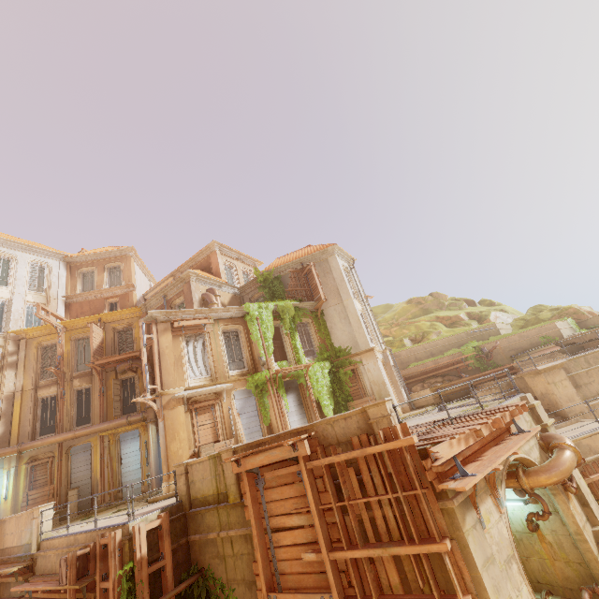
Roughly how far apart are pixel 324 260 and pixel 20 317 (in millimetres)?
23548

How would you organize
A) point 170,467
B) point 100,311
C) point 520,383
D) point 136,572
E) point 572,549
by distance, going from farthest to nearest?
point 100,311 → point 520,383 → point 170,467 → point 572,549 → point 136,572

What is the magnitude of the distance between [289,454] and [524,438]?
597 cm

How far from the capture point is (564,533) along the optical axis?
9.05m

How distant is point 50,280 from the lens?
83.8 ft

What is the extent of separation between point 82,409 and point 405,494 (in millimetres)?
23178

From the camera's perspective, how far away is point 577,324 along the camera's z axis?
24.2 metres

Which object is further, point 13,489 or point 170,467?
point 13,489

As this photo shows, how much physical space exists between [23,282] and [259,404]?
72.5ft

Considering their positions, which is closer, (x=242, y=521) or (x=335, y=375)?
(x=242, y=521)

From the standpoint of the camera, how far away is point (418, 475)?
20.8 feet

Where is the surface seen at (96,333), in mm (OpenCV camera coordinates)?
(-14736, 2484, 21781)

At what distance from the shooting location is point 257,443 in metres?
8.97

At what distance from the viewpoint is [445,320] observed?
3362cm

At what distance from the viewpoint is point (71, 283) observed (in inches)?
1049

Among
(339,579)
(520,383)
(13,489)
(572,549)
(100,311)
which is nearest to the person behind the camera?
(339,579)

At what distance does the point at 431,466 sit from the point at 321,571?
3.81m

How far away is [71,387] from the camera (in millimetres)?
21312

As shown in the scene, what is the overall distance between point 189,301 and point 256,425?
946 centimetres

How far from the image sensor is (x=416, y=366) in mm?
23703

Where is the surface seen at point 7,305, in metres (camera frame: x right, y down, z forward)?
(-21.90, 0.46, 22.50)

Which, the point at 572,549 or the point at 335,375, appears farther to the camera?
the point at 335,375

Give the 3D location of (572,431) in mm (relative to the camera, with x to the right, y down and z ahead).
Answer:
(10945, 5313, 12016)
